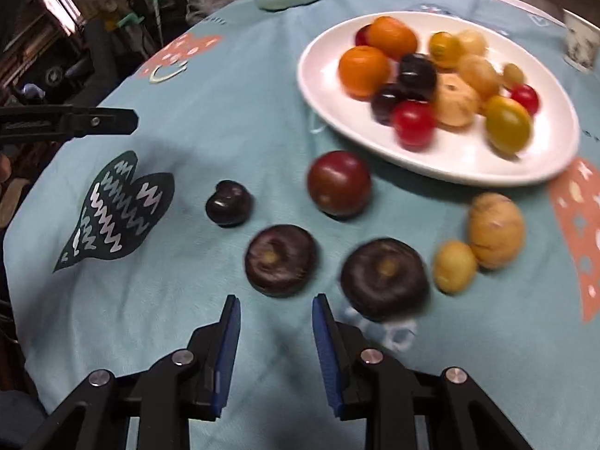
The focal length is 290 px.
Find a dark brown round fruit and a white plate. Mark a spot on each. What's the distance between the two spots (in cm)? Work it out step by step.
Dark brown round fruit: pixel (282, 253), depth ≈ 15.6 cm
White plate: pixel (460, 157), depth ≈ 16.4 cm
Gap in the image plane ≈ 13.9 cm
Depth gap = 16.4 - 15.6 = 0.8 cm
Total distance = √(gap in the image plane² + depth gap²) = √(13.9² + 0.8²) = 13.9 cm
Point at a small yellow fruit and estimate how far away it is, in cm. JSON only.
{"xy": [455, 264], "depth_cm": 12.5}
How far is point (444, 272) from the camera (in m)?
0.129
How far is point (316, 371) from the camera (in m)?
0.137
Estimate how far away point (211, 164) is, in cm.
22.9
